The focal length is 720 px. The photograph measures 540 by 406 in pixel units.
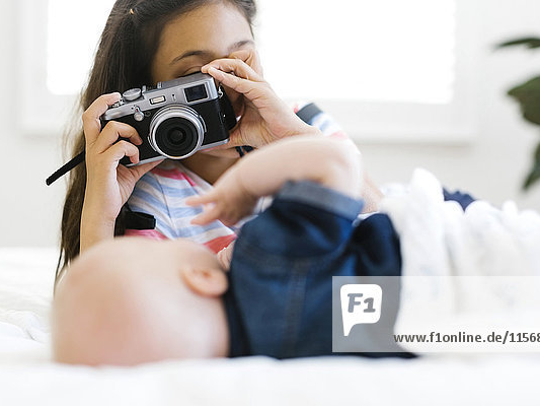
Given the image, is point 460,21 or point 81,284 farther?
point 460,21

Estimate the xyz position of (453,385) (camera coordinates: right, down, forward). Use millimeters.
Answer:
(107, 106, 423)

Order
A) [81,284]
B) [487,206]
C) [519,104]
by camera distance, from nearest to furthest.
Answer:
[81,284] → [487,206] → [519,104]

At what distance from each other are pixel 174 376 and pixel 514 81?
90.5 inches

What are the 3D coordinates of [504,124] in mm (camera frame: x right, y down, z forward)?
(804, -270, 2478)

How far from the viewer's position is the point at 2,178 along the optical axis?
232 centimetres

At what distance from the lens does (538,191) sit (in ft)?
8.12

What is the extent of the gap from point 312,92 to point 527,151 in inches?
30.5

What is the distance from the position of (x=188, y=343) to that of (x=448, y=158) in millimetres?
2072

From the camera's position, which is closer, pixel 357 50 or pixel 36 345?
pixel 36 345

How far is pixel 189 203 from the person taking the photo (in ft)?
1.91

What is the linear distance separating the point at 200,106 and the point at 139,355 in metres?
0.54

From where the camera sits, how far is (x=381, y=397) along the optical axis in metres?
0.41

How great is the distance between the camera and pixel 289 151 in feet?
1.86

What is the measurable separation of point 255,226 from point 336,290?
0.08 m

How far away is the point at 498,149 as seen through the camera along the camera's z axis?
2.48 meters

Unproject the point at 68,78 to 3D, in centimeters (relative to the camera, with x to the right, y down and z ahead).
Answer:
(-65, -40, 233)

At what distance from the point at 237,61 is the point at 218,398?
2.19ft

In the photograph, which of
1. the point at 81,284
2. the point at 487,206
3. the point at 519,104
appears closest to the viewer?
the point at 81,284

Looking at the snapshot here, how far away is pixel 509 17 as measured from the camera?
248 cm

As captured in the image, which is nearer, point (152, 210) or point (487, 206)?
point (487, 206)

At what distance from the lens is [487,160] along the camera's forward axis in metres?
2.48

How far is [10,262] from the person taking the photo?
138 centimetres
